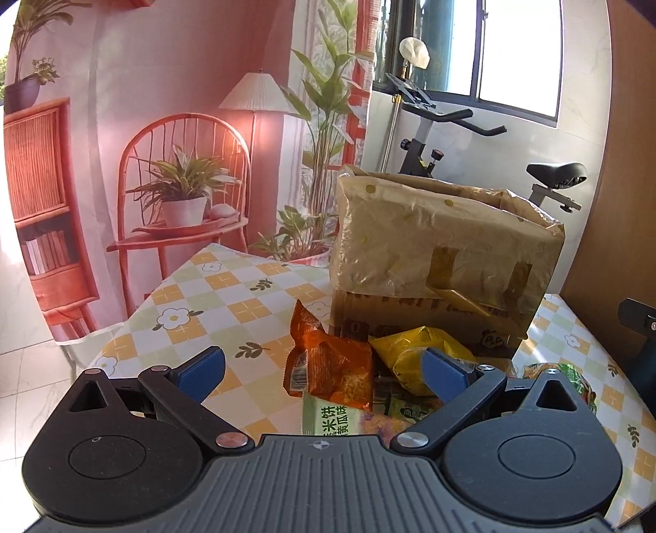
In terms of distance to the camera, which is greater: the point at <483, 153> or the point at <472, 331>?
point at <483, 153>
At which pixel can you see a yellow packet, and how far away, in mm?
<410, 357>, 299 mm
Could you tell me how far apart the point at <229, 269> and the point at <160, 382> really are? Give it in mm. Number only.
518
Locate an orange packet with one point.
<328, 361>
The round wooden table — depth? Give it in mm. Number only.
Not in view
